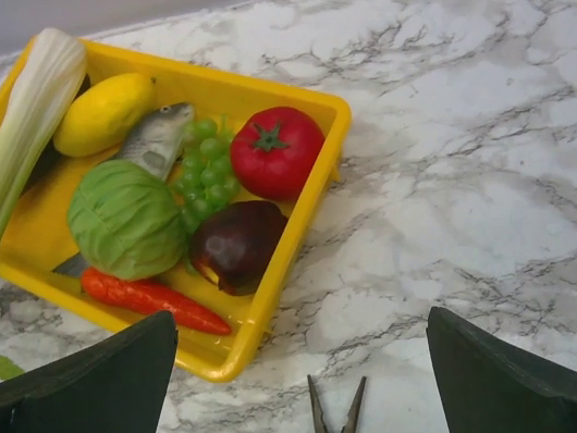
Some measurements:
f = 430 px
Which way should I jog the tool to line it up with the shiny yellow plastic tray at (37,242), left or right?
left
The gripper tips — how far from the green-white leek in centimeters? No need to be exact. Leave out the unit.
40
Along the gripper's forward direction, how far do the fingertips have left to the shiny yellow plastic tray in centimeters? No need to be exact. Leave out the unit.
23
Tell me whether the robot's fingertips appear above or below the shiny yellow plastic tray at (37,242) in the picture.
below
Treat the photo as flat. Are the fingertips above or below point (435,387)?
above
